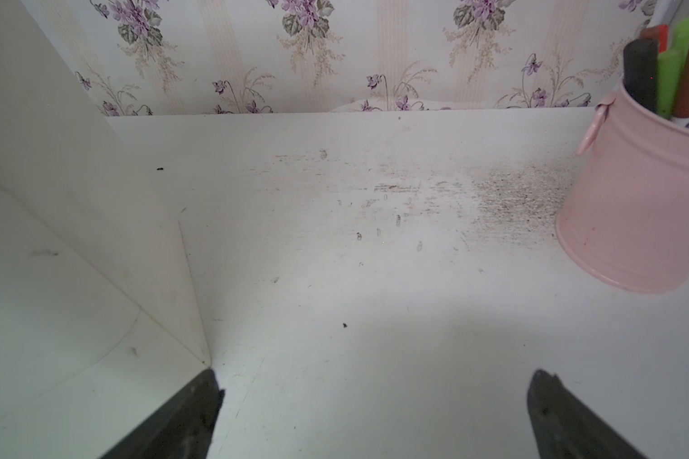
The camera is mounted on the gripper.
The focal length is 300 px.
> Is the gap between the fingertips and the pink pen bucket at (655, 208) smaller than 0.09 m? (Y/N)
N.
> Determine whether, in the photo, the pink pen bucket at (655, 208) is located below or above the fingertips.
Above.
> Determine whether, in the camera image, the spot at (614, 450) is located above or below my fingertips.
Below.
